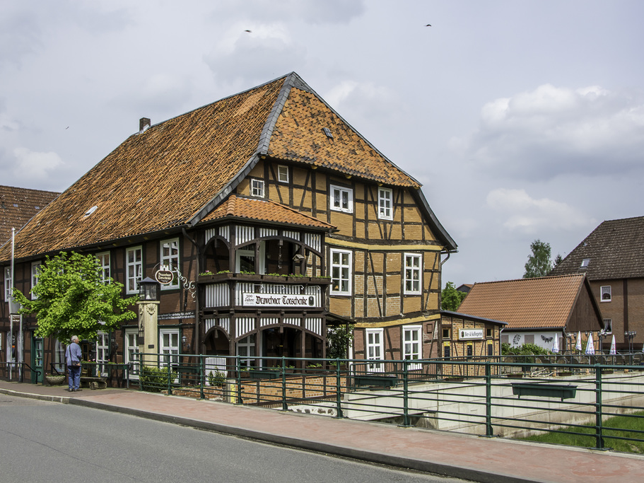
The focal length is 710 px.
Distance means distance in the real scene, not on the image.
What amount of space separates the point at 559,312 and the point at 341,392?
93.4 feet

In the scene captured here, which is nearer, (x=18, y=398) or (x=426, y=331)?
(x=18, y=398)

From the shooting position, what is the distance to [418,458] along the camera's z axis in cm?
928

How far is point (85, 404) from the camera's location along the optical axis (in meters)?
17.3

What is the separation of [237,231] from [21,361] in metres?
15.8

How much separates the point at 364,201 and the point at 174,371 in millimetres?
10522

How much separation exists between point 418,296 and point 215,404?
14370mm

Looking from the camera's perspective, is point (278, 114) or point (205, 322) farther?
point (278, 114)

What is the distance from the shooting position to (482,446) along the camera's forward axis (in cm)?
1021

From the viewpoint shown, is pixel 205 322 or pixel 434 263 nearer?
pixel 205 322

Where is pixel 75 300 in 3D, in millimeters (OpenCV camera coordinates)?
(-7872, 1900, 22697)

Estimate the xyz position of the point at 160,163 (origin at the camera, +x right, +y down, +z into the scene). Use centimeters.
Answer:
(-653, -317, 2868)

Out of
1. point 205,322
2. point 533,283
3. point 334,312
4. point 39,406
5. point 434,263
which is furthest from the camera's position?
point 533,283

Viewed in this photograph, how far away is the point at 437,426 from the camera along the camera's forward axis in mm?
20183

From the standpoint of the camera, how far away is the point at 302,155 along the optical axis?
80.9 ft

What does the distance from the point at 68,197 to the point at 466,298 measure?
2484cm

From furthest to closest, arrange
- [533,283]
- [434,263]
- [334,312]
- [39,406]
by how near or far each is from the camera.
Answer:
[533,283]
[434,263]
[334,312]
[39,406]

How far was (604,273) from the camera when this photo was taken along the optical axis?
2072 inches

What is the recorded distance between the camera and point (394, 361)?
39.3ft

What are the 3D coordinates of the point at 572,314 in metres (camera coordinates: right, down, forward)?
(13.88, 4.04, 39.93)

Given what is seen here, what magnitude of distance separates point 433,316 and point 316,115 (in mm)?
9446

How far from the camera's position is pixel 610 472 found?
332 inches

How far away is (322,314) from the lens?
73.2 feet
